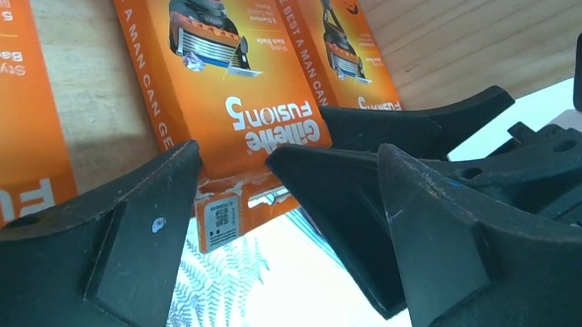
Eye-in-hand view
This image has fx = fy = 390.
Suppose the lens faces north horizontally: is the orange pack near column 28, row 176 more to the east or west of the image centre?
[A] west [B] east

A

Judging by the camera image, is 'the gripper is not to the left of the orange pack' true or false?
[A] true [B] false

A

